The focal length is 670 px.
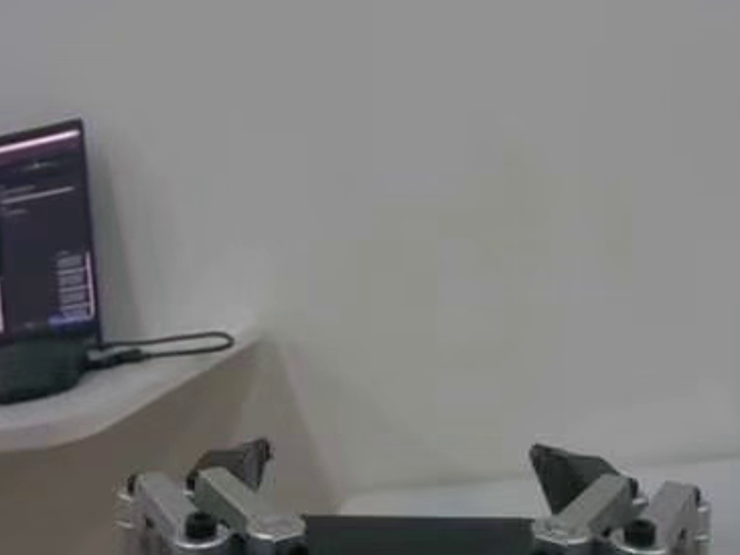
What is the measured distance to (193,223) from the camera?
76.2 centimetres

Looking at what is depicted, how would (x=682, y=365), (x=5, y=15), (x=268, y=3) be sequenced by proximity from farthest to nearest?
(x=5, y=15), (x=268, y=3), (x=682, y=365)

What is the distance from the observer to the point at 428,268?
0.710 m

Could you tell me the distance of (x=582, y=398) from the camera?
68.6cm

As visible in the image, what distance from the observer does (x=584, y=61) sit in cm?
66.1

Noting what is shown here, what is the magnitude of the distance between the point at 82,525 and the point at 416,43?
27.56 inches

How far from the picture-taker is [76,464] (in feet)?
2.692

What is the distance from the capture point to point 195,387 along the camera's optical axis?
2.556 ft

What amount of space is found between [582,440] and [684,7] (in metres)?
0.440

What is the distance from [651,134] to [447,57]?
21.8 centimetres

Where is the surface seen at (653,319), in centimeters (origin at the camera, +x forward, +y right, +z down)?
(66.7, 28.6, 4.2)

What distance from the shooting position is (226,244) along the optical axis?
75.6 cm

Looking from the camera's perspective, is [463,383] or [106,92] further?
[106,92]

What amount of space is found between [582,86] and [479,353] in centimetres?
29.0

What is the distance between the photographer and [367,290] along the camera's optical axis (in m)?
0.726

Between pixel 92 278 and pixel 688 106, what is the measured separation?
2.149 feet

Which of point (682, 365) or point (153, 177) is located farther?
point (153, 177)

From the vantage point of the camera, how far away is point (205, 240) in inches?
29.95

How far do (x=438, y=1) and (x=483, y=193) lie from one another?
0.202 metres

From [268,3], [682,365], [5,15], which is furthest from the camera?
[5,15]

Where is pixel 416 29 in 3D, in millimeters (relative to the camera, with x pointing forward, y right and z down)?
(693, 49, -256)

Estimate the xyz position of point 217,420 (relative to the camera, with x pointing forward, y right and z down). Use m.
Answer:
(0.777, -0.177, 0.167)
